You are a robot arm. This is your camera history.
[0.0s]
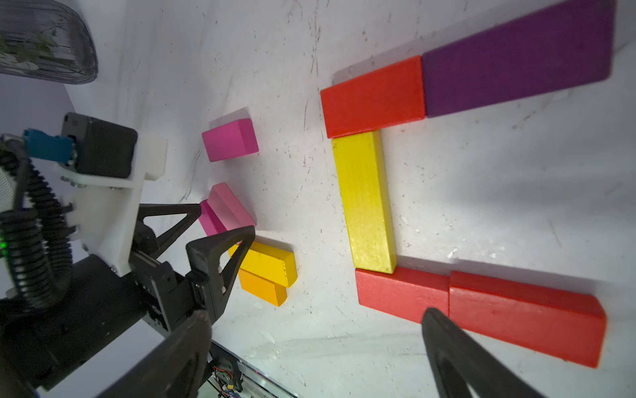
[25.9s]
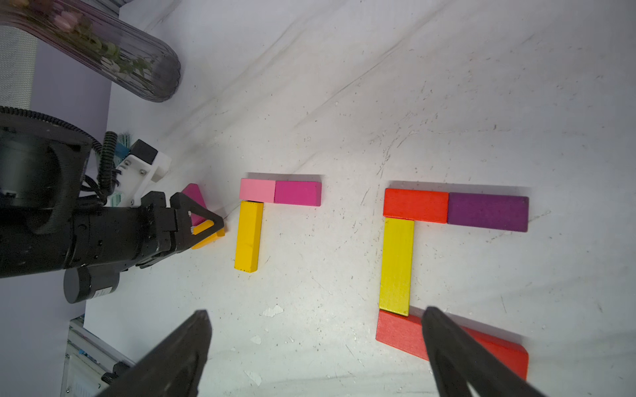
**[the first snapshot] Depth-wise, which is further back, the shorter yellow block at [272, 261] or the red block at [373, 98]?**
the shorter yellow block

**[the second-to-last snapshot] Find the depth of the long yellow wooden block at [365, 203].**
14.7 cm

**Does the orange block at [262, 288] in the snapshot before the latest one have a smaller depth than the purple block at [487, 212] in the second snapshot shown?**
no

